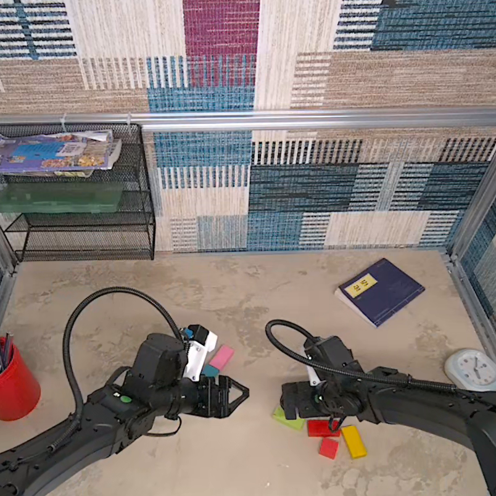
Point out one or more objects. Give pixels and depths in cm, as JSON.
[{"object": "pink block", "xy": [223, 354], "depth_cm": 103.4}, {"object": "red small block", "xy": [329, 448], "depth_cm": 90.5}, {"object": "black wire shelf rack", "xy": [55, 192], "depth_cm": 103.9}, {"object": "yellow block", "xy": [356, 445], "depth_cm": 90.2}, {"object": "dark blue notebook", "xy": [382, 289], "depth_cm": 114.8}, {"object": "green tray in rack", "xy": [76, 198], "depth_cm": 102.9}]
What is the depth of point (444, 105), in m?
0.97
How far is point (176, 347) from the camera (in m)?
0.69
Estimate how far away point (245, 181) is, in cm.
110.7
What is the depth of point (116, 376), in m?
0.69
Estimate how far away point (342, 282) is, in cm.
116.7
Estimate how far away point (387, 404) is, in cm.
64.2
